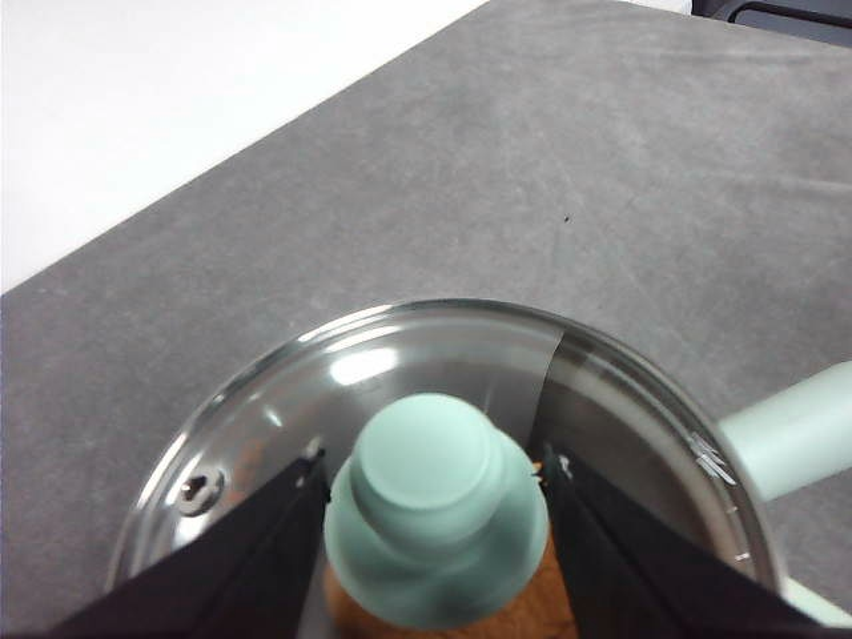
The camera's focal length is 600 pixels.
In the tool frame, the mint-green knob at [435, 515] is offset from the fingertips by 1 mm left, 1 mm down and 14 mm back.
The fingertips would draw level with the lid at [549, 378] after a forward move of 70 mm.
The lid at [549, 378] is positioned to the gripper's right.
